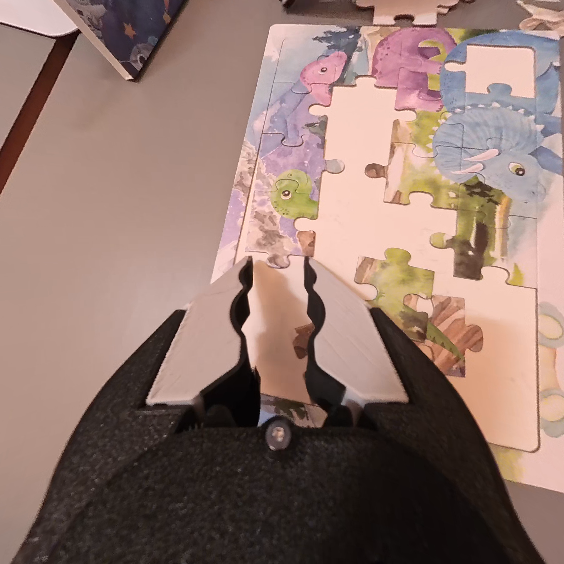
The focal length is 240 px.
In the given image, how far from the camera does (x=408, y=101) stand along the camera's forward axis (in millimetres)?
174

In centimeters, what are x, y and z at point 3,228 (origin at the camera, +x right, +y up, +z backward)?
(-21.7, 4.2, -18.5)

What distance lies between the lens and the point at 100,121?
7.75 inches

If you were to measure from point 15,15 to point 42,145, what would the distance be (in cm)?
15.3

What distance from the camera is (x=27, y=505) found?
0.473ft

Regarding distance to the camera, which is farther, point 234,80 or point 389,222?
point 234,80

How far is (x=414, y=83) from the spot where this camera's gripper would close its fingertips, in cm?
16.7

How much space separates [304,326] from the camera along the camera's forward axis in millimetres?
151

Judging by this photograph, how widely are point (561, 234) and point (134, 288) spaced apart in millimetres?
280

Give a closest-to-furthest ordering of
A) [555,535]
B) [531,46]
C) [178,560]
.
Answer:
[178,560] → [555,535] → [531,46]

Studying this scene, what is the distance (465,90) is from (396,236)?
12.4cm

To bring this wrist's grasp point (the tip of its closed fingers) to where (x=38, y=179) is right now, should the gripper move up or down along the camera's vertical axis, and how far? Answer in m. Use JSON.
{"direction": "up", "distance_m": 0.068}

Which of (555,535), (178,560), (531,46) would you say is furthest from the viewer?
(531,46)

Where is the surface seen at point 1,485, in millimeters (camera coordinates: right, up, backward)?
(-175, -127, -148)

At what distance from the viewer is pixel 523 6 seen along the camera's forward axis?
0.591 ft

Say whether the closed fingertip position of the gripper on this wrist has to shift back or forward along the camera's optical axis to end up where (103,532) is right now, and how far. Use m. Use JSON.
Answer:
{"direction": "back", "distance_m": 0.114}

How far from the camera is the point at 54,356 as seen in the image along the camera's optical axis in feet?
0.529

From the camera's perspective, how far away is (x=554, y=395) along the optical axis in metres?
0.131

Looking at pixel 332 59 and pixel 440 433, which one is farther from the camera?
pixel 332 59

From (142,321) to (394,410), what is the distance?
6.27 inches

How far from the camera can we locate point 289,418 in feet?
0.463

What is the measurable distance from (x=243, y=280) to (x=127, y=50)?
0.732 ft

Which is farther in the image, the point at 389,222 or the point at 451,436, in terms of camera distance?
the point at 389,222

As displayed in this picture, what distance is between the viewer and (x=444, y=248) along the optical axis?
152mm

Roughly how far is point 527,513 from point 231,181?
25.9 cm

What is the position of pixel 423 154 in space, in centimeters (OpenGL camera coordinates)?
(9.9, 8.9, -16.5)

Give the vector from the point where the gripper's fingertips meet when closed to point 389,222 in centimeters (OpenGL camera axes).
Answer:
(7.2, 2.6, -0.6)
